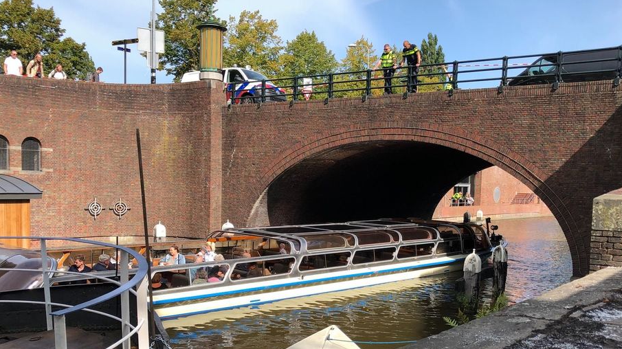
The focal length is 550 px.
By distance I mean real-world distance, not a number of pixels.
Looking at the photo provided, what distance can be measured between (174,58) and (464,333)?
115 ft

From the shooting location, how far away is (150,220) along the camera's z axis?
2084 cm

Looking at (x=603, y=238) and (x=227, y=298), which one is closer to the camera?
(x=603, y=238)

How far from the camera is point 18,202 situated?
17742 mm

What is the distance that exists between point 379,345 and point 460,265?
812 centimetres

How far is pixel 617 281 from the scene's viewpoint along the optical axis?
7255mm

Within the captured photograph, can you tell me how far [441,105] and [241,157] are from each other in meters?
7.83

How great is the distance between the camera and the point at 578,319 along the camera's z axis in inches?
221

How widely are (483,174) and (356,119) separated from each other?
3209cm

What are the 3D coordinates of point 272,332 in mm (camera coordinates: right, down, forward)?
(-814, 3339, 11581)

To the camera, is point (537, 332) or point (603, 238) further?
point (603, 238)

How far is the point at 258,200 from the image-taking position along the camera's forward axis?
20.2 meters

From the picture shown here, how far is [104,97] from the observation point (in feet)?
67.2

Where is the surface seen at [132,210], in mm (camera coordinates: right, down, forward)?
(-6715, 1366, 20864)

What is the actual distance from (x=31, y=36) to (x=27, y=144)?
21.1m

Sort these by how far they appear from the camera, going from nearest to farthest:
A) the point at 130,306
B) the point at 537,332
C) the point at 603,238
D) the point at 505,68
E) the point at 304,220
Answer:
the point at 537,332 < the point at 130,306 < the point at 603,238 < the point at 505,68 < the point at 304,220

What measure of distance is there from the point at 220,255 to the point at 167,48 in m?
26.1

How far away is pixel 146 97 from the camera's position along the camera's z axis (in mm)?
20875

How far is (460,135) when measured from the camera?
626 inches

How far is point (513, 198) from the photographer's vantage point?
50.9 m

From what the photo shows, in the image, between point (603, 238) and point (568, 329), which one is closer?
point (568, 329)

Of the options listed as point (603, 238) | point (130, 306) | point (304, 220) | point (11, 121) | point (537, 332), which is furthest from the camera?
point (304, 220)

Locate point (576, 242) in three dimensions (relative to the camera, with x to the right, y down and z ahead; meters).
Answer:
(6.82, 1.76, 13.94)
